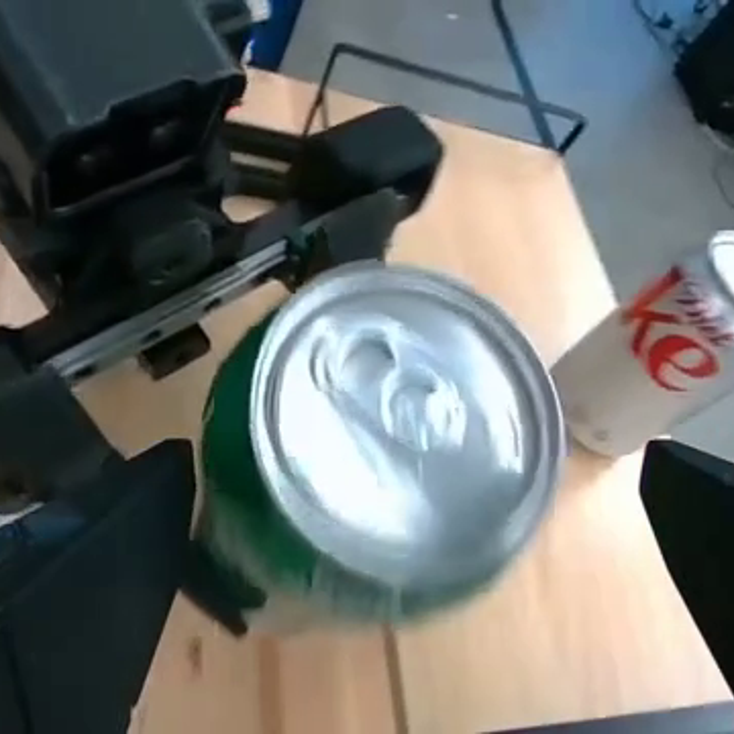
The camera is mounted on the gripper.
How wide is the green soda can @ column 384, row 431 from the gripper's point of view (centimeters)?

The green soda can @ column 384, row 431 is approximately 6.1 centimeters in width.

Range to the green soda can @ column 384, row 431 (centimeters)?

The green soda can @ column 384, row 431 is at a depth of 10.6 centimeters.

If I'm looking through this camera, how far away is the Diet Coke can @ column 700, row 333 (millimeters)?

The Diet Coke can @ column 700, row 333 appears at a camera distance of 281 millimeters.

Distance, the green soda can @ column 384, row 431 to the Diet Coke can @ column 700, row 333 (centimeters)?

The straight-line distance between the green soda can @ column 384, row 431 and the Diet Coke can @ column 700, row 333 is 22.4 centimeters.

